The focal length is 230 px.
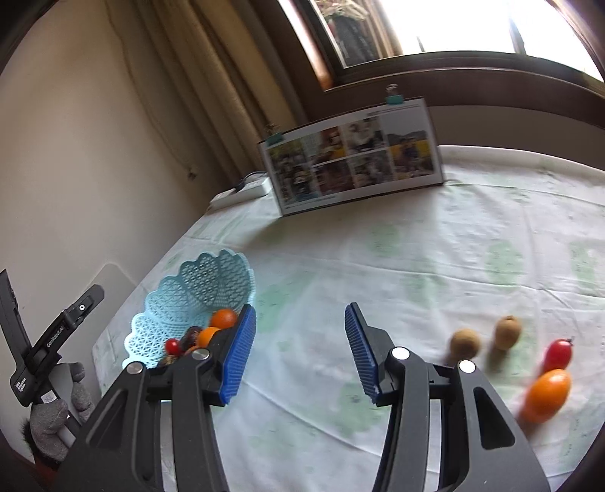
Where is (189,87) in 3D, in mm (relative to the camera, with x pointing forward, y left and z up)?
(675, 437, 641)

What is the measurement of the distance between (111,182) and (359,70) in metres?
0.966

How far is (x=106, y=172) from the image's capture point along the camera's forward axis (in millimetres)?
576

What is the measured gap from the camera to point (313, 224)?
1.206 ft

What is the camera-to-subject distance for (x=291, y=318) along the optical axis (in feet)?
0.804

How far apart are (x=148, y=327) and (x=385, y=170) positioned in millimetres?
432

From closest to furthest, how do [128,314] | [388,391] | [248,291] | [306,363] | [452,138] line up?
[388,391], [306,363], [248,291], [128,314], [452,138]

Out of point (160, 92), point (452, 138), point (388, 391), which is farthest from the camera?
point (160, 92)

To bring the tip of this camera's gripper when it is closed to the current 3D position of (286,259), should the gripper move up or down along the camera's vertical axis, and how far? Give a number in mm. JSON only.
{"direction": "up", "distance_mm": 23}

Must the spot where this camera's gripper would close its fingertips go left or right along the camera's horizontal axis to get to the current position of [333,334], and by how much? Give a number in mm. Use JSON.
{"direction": "right", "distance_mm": 30}

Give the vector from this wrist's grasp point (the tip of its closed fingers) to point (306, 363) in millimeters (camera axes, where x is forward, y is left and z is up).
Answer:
(69, -5, -68)

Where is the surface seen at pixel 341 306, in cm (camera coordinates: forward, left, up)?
(23.2, -4.2, -5.8)

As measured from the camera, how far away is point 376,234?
0.959 feet

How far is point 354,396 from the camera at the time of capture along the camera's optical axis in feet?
0.516

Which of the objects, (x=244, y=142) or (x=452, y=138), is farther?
(x=244, y=142)

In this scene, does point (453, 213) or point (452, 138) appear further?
point (452, 138)

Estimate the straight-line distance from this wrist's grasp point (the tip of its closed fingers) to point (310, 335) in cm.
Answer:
10.3

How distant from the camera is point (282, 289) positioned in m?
0.285

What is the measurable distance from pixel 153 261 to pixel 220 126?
1.896 ft

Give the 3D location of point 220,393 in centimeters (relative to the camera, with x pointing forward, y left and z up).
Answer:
(6.1, 2.6, -4.6)

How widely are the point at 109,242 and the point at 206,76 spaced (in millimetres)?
688

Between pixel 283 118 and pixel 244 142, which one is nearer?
pixel 283 118

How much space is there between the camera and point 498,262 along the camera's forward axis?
18.0 centimetres

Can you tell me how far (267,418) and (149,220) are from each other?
825 millimetres

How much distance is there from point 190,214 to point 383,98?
83.0 cm

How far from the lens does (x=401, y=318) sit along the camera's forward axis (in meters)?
0.193

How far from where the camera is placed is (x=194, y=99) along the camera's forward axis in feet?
2.334
